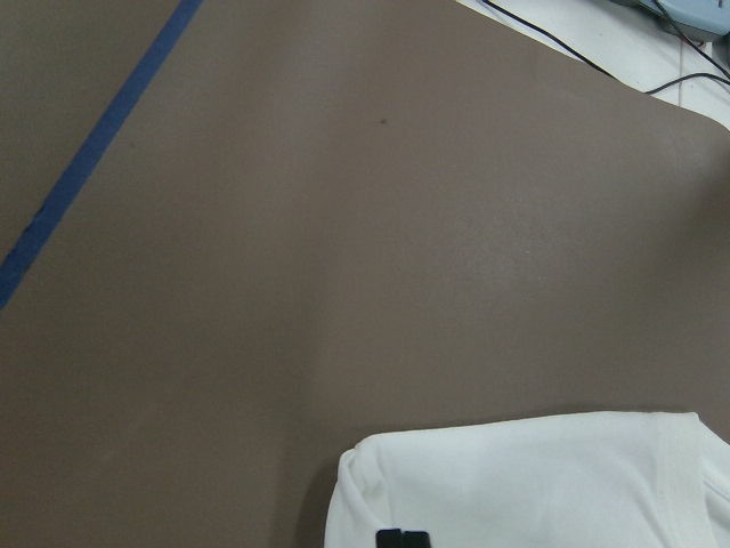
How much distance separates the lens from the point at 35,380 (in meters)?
0.202

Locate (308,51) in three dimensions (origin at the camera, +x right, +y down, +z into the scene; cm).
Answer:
(-3.2, -12.6, 29.7)

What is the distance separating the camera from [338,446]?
224 mm

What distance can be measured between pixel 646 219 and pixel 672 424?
0.121m

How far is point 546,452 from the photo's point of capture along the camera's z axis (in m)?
0.249

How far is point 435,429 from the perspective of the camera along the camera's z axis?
0.238m

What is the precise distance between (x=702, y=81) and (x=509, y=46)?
0.354 metres

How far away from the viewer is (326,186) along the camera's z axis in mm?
269

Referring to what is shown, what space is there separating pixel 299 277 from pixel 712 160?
300mm

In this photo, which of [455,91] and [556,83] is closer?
[455,91]

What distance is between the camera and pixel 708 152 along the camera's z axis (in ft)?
1.185

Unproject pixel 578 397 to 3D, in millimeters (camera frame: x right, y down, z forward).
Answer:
(106, 60, 264)

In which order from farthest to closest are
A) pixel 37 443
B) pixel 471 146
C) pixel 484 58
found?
pixel 484 58 > pixel 471 146 > pixel 37 443

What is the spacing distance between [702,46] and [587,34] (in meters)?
0.154

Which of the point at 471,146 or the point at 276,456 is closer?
the point at 276,456

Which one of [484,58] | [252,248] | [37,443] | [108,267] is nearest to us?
[37,443]

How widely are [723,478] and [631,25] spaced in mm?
488

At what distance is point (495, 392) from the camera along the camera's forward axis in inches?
9.98

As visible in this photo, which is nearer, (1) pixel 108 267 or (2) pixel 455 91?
(1) pixel 108 267

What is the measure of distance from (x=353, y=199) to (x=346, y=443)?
0.119 meters

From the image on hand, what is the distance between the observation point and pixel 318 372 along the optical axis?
0.233 meters

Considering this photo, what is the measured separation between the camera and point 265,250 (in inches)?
9.74

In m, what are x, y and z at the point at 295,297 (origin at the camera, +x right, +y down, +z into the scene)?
(-0.032, 0.009, 0.243)
